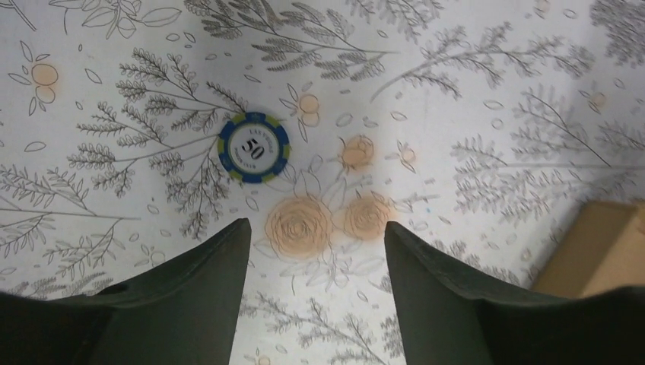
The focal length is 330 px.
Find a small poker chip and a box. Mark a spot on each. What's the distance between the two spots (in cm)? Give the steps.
Small poker chip: pixel (254, 148), depth: about 18.1 cm
Box: pixel (596, 264), depth: about 18.3 cm
Offset across the image: about 20.3 cm
Depth offset = 18.3 - 18.1 = 0.2 cm
Straight-line distance = sqrt(offset across the image^2 + depth offset^2) = sqrt(20.3^2 + 0.2^2) = 20.3 cm
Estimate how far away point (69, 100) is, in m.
0.173
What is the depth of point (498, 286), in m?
0.077
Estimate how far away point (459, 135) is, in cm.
19.0
